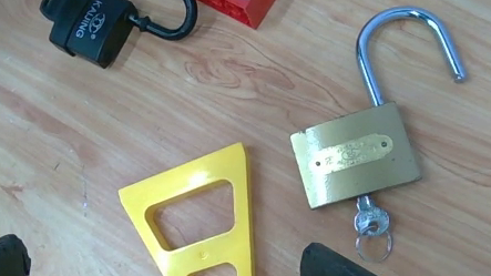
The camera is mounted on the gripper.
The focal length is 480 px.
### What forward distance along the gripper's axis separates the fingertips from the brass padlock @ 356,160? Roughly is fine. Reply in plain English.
Moving straight along its axis, the tool tip reaches the level of the brass padlock @ 356,160 after 0.12 m.

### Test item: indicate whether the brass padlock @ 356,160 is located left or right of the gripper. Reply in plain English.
The brass padlock @ 356,160 is positioned to the gripper's right.

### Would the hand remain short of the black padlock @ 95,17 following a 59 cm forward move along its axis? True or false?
False.

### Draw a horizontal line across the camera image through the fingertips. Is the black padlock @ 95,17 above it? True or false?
True.

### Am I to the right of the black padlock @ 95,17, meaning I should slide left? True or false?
True.

